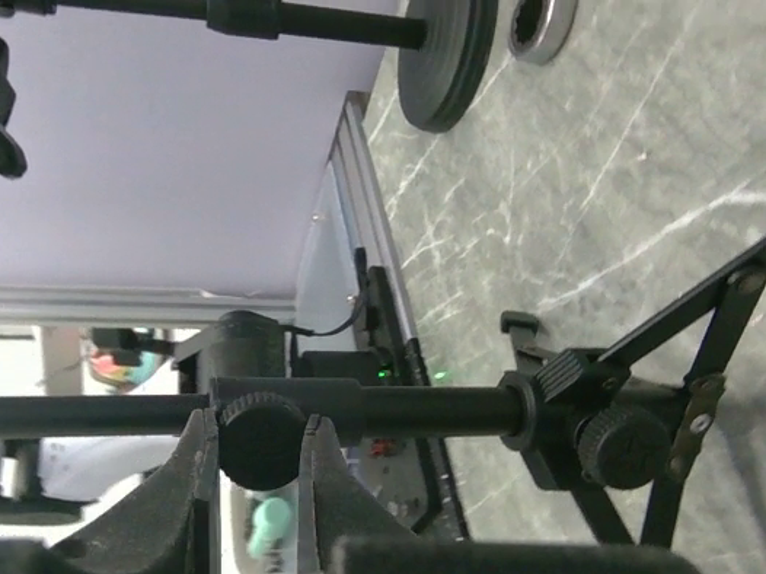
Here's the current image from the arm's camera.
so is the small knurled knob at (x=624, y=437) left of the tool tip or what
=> No
